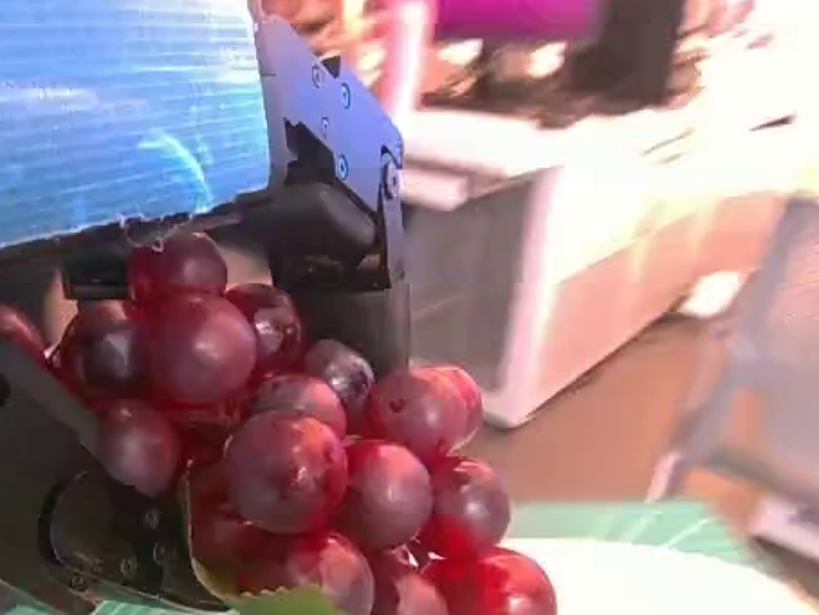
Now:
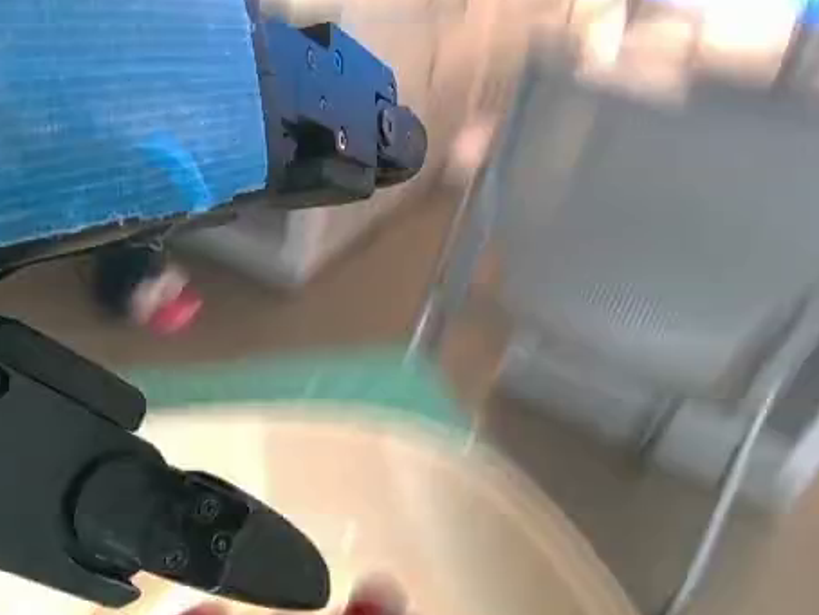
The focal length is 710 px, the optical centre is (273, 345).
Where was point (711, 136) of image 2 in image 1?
out of view
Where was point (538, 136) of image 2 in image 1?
[799, 282]
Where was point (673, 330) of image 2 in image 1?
out of view
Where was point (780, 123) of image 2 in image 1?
out of view
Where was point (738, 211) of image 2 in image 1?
out of view
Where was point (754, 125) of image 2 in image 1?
out of view
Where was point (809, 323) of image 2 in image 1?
out of view
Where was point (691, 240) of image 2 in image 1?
out of view
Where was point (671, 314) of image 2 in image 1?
out of view
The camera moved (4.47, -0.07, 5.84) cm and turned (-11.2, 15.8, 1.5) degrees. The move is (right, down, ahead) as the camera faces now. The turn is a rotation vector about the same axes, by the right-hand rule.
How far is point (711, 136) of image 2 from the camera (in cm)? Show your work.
Match in image 1: out of view, so can't triangulate
Depth: about 82.1 cm
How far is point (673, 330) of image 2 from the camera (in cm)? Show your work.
Match in image 1: out of view, so can't triangulate
Depth: about 97.3 cm
